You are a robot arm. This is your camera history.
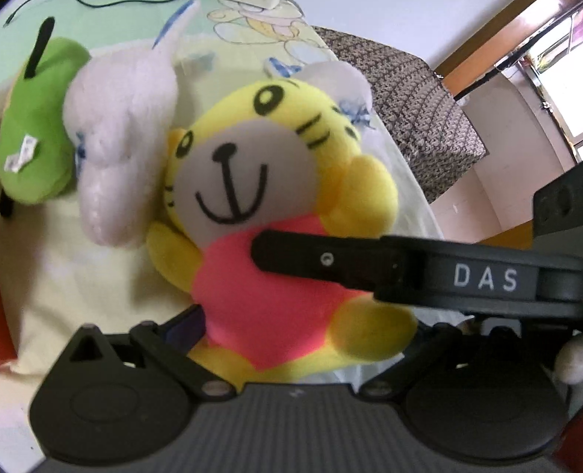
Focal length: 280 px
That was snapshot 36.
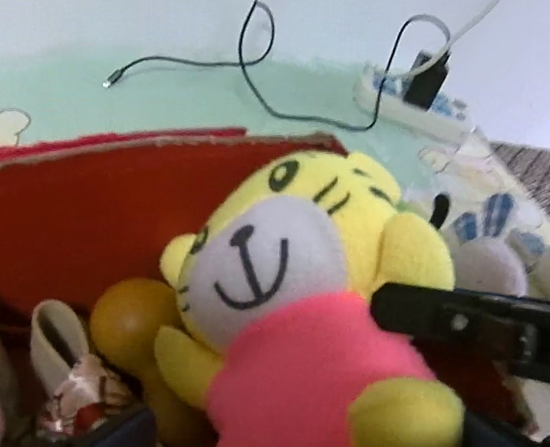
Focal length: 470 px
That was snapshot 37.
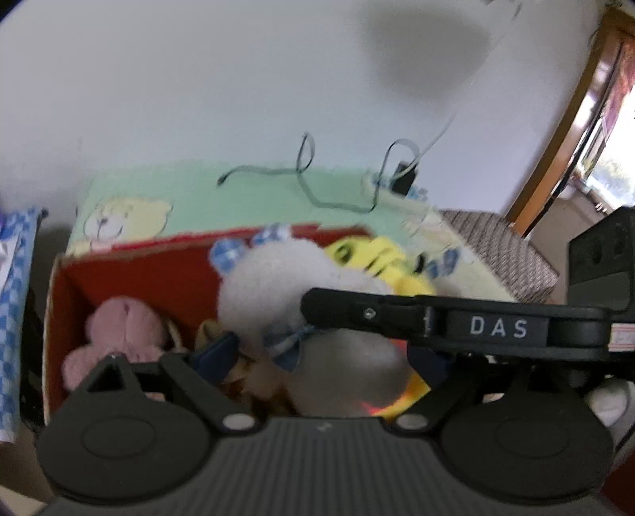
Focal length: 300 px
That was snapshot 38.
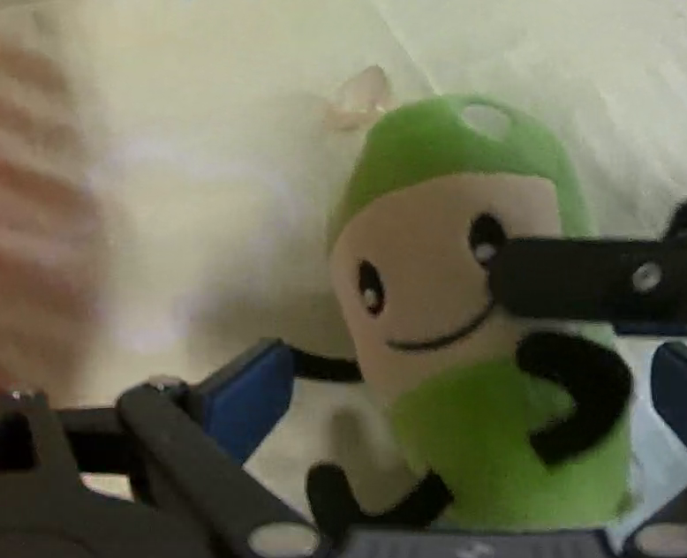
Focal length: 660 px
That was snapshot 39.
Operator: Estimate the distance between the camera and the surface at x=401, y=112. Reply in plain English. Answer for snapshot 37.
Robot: 58.7 cm.
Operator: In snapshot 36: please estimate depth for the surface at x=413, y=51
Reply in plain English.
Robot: The depth is 80.4 cm.
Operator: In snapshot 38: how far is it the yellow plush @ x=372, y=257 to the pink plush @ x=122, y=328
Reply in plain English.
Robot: Somewhere around 19.9 cm.
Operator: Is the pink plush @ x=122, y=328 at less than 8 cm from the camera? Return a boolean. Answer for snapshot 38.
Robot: false
